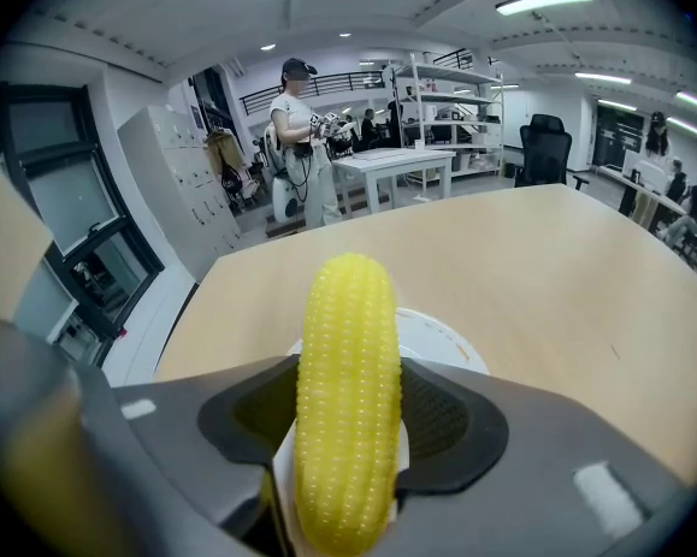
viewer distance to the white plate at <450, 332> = 4.9 inches
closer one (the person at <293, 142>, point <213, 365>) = point <213, 365>
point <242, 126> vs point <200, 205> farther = point <242, 126>
